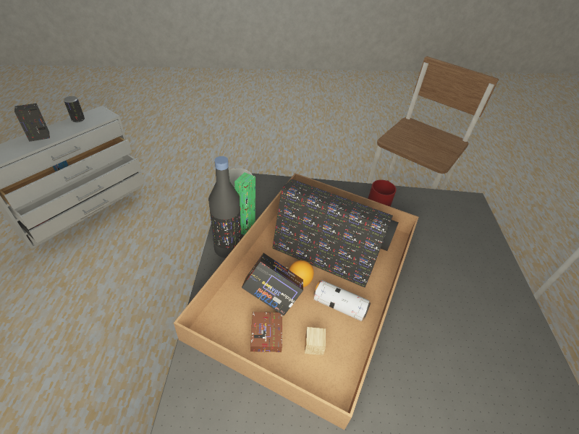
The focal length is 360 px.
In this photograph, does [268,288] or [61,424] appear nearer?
[268,288]

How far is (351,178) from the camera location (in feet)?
8.656

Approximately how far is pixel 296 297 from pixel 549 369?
60.4 centimetres

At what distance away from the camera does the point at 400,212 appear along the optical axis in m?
1.073

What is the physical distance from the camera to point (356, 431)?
2.351 feet

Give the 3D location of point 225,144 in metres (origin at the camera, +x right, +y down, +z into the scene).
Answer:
(-0.498, -0.565, 2.834)

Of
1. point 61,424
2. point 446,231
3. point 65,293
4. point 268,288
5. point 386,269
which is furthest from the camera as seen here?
point 65,293

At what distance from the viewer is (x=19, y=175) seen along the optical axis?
1.747m

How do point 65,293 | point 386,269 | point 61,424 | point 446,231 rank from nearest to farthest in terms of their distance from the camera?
1. point 386,269
2. point 446,231
3. point 61,424
4. point 65,293

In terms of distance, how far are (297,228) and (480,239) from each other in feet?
1.939

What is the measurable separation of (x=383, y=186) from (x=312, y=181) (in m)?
0.229

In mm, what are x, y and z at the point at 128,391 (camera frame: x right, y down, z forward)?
(-668, 725, 1512)

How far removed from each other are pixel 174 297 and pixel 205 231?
468 mm

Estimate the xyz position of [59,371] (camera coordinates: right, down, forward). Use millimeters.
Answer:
(-977, 657, 1550)

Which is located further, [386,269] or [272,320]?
[386,269]

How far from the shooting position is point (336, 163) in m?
2.759

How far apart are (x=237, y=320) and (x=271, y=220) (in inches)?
13.69

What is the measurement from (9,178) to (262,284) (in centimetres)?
157.7

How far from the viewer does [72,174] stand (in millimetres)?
1907

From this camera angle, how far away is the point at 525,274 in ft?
6.917

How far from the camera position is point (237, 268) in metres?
0.973

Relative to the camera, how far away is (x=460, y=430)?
0.732m
